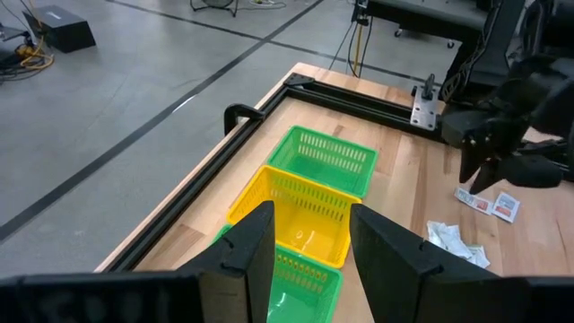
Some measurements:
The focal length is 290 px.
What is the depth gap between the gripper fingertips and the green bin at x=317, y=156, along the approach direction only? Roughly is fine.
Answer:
40 cm.
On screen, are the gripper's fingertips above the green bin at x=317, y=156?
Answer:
No.
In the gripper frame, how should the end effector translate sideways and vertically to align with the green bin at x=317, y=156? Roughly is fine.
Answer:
Right by 4 cm and down by 11 cm.
